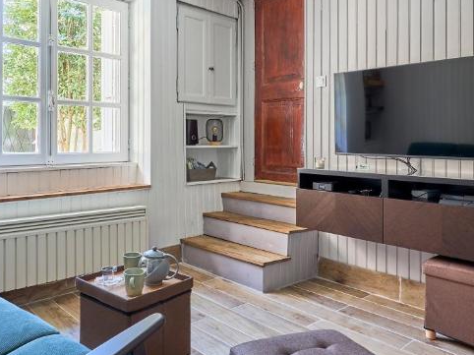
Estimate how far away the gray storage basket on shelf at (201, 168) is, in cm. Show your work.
Edge pixels: (185, 169), (217, 169)
Physical size ≈ 30.9 cm
Apparent size = 217 - 185 = 32 px
Focal length ≈ 450 px
Depth = focal length × physical size / apparent size = 450 × 30.9 / 32 = 434.5 cm
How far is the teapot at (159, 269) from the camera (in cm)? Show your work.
Edge pixels: (153, 247), (153, 286)
Physical size ≈ 19.0 cm
Apparent size = 286 - 247 = 39 px
Depth = focal length × physical size / apparent size = 450 × 19.0 / 39 = 219.2 cm
